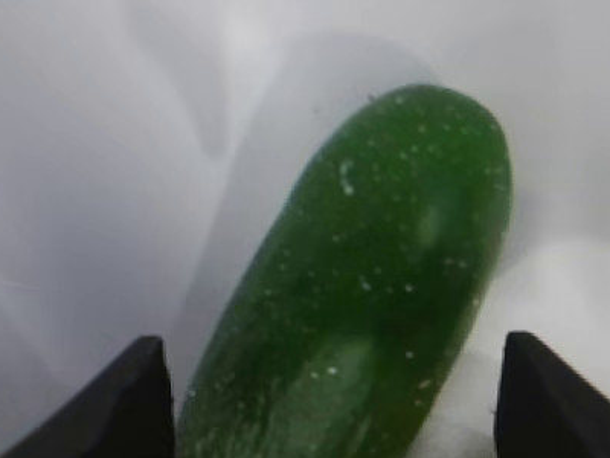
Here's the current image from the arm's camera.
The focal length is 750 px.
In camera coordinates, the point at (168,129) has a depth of 17.5 cm.
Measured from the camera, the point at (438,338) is 11.8 cm away.
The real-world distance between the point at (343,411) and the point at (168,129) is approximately 8.4 cm.
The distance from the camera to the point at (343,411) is 12.3 cm.
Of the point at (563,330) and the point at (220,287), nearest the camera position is the point at (563,330).
